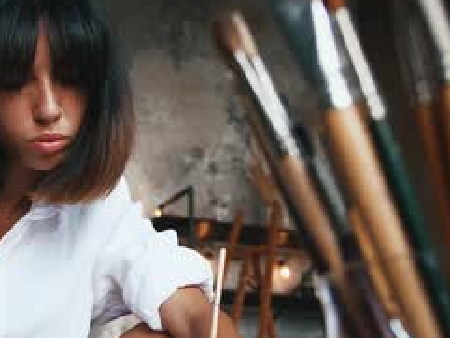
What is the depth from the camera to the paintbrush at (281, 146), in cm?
33.8
